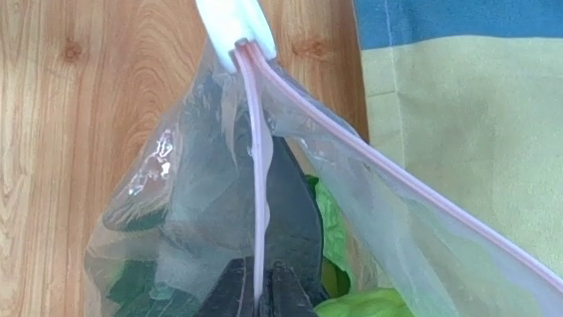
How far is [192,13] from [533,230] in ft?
0.857

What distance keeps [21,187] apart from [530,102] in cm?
30.3

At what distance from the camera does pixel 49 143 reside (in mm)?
395

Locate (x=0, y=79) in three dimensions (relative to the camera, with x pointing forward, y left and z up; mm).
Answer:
(391, 173, 49)

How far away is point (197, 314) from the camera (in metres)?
0.108

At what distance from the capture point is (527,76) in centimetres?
38.1

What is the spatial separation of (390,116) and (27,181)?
0.227m

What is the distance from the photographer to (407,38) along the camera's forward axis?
1.334 feet

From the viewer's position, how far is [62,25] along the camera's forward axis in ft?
1.355

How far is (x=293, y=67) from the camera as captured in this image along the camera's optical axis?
0.472m

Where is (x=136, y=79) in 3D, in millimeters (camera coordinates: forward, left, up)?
(425, 96, 52)

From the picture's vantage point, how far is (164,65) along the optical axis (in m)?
0.434

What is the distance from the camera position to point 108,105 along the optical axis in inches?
16.30

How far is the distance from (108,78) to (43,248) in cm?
11.7

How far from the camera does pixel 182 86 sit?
436 millimetres

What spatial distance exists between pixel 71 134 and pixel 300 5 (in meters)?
0.194

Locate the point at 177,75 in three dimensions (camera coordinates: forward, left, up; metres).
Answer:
(0.437, 0.071, 0.056)
